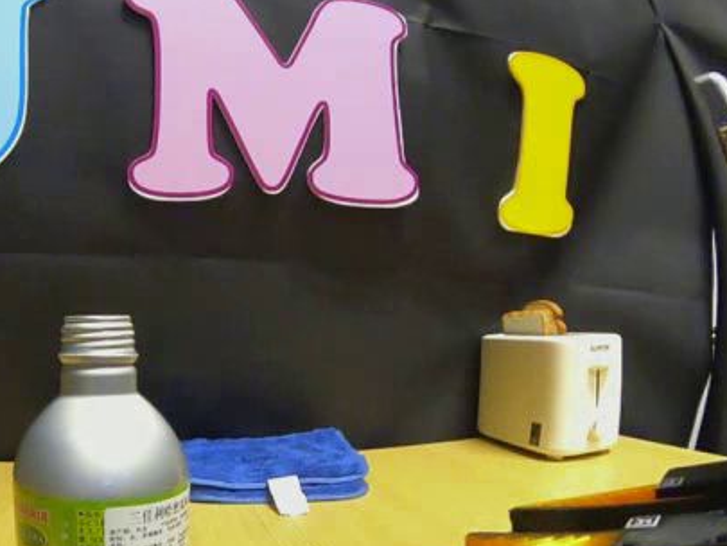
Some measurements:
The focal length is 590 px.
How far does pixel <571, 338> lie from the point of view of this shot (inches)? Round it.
29 in
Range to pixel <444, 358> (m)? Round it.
0.79 m
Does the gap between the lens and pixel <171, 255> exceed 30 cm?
Yes
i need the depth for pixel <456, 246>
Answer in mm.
788 mm
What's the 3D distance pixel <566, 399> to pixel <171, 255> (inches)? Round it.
21 in
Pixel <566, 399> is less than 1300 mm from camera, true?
Yes
